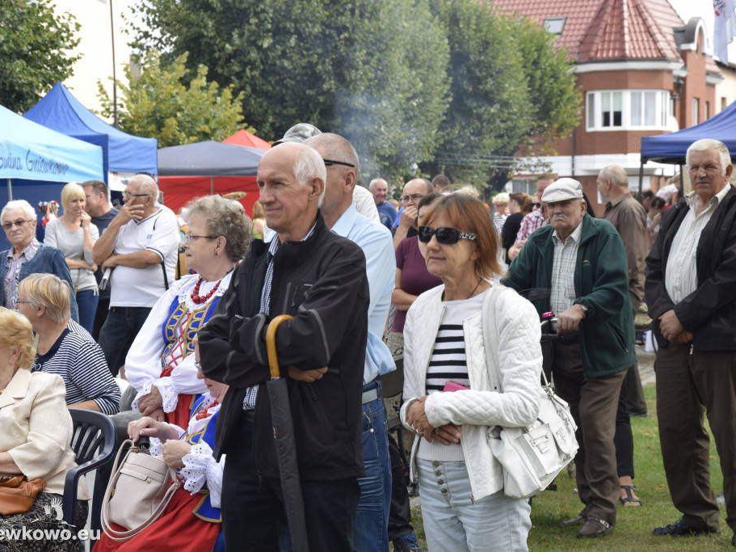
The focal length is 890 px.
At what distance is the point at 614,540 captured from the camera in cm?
536

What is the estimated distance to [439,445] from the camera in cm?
334

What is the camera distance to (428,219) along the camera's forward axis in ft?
11.3

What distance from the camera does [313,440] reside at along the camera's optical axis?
2.74 metres

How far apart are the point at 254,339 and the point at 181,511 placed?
145 centimetres

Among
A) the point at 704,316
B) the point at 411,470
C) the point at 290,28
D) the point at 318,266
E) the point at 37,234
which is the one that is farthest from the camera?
the point at 290,28

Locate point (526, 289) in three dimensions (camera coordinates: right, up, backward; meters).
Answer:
(1.02, -0.09, -5.70)

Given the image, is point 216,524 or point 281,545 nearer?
point 281,545

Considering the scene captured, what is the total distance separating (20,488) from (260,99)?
84.6 feet

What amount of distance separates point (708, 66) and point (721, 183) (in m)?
55.2

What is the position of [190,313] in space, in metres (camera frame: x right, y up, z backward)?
(-0.88, -0.19, -4.37)

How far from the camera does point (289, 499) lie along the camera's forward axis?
2.68 m

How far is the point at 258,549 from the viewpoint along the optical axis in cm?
296

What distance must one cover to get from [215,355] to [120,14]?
96.9 feet

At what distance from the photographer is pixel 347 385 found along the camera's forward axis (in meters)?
2.87

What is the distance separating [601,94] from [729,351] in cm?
4781

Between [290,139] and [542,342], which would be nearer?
[290,139]

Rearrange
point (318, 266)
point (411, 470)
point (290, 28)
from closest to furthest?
1. point (318, 266)
2. point (411, 470)
3. point (290, 28)

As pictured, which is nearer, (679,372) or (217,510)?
(217,510)

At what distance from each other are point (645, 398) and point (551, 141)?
40.0 metres

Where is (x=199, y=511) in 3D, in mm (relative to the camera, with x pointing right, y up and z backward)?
(-719, -1005, -3787)

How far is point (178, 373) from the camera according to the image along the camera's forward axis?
4.13 metres

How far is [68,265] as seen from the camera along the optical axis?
8.26 meters
